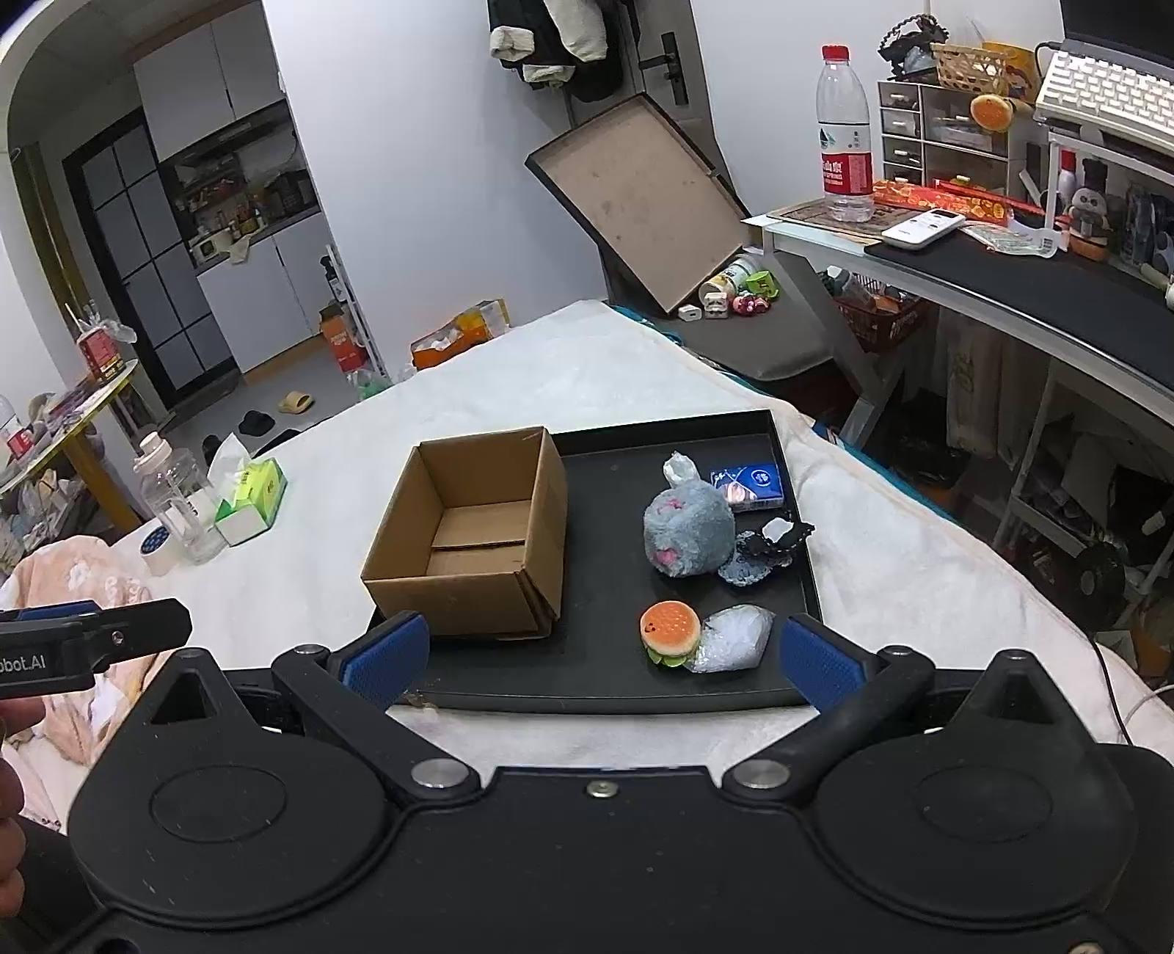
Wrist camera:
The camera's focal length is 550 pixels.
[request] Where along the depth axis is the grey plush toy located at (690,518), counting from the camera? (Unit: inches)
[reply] 18.5 in
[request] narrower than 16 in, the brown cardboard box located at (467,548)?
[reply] Yes
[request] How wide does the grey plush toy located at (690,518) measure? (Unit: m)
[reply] 0.083 m
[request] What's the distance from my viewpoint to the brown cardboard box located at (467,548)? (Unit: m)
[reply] 0.573 m
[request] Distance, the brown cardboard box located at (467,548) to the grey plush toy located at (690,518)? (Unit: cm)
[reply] 24.8 cm
